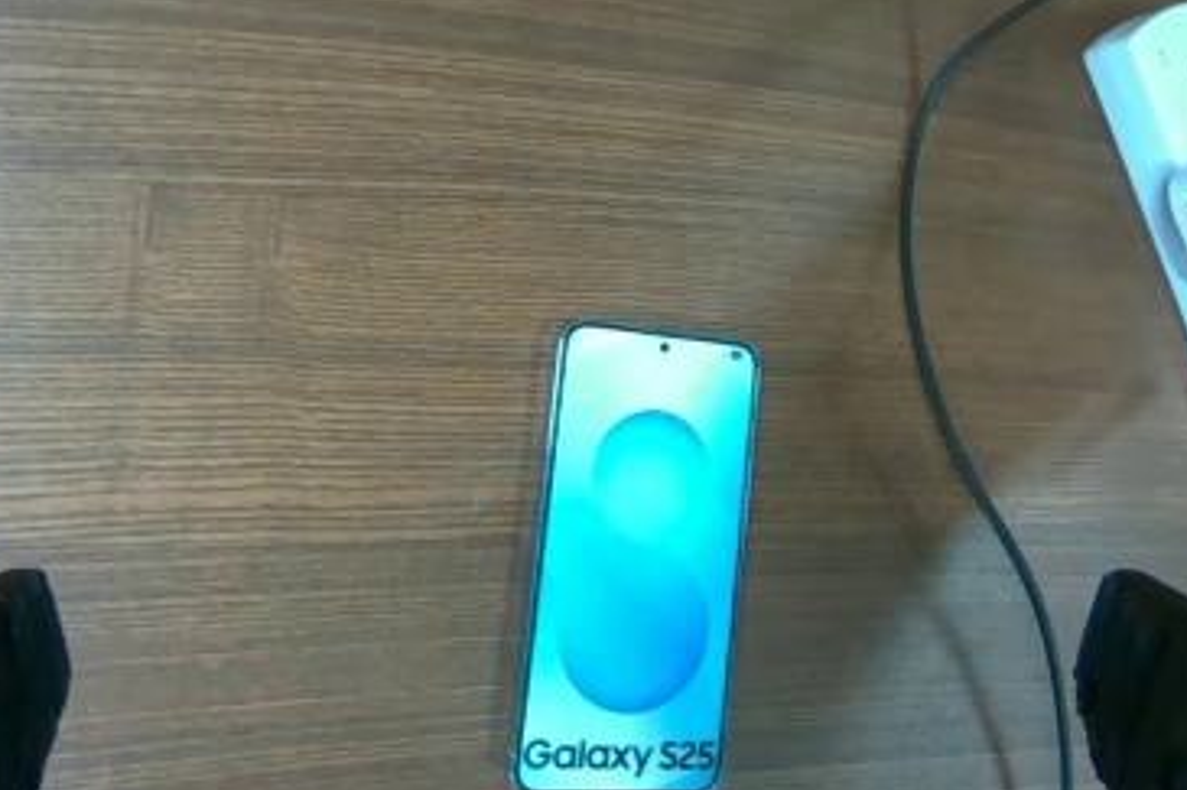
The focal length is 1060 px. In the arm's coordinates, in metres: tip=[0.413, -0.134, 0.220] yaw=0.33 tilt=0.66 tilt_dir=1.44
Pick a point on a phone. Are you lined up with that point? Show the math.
Phone: pixel (652, 434)
Spot straight below the gripper: (320, 457)
Offset right in the picture ≈ 0.104 m
Offset up in the picture ≈ 0.007 m
Picture right, in the arm's axes = (cos(yaw), sin(yaw)) = (cos(0.33), sin(0.33)) = (0.946, 0.324)
Picture up, in the arm's axes = (-sin(yaw), cos(yaw)) = (-0.324, 0.946)
Move = offset right × picture right + offset up × picture up = 0.104 × (0.946, 0.324) + 0.007 × (-0.324, 0.946) = (0.096, 0.040) m
New position = tip + move = (0.413, -0.134) + (0.096, 0.040) = (0.509, -0.094) m
Distance to move = √(0.096² + 0.040²) = 0.104 m
Lined up (within 0.02 m)? 0.104 ≥ 0.02, so no
